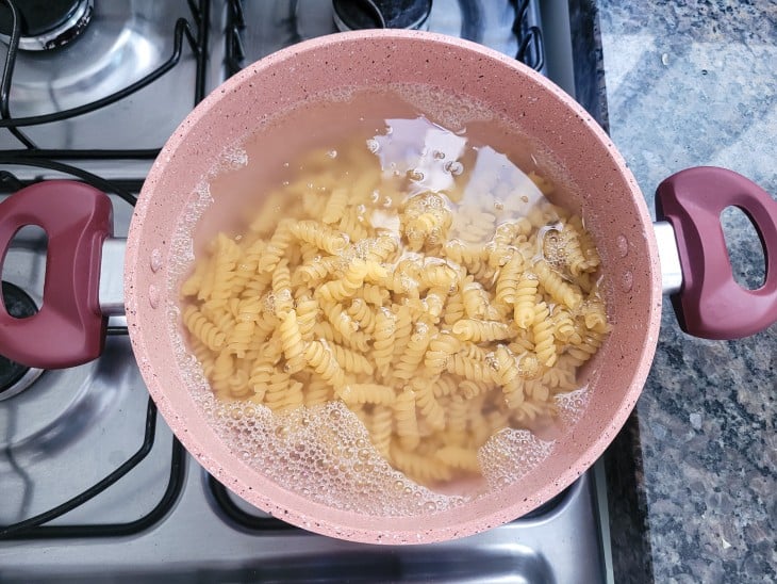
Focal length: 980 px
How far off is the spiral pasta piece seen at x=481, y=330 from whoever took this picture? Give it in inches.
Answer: 20 in
